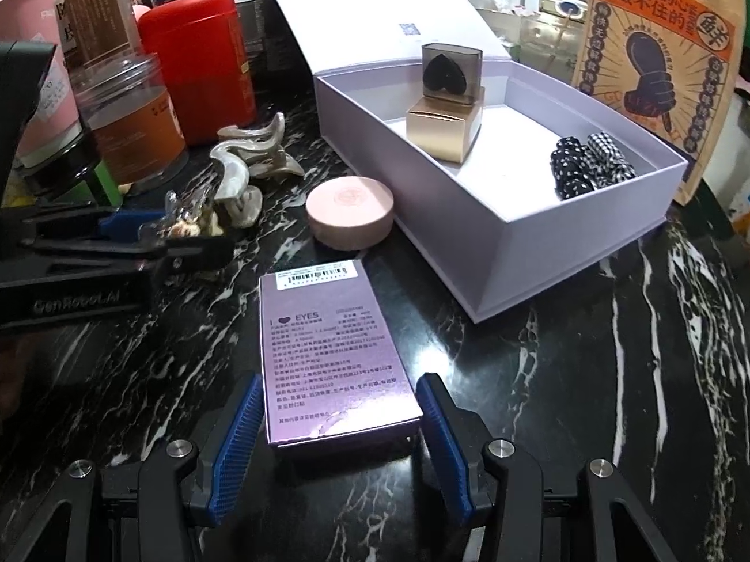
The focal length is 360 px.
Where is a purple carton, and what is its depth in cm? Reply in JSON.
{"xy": [336, 381], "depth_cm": 11.7}
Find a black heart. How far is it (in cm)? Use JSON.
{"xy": [442, 75], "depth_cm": 22.2}
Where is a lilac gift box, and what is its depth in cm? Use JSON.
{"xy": [362, 2], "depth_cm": 27.5}
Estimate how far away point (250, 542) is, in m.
0.104
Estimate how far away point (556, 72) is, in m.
0.324
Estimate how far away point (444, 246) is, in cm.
16.6
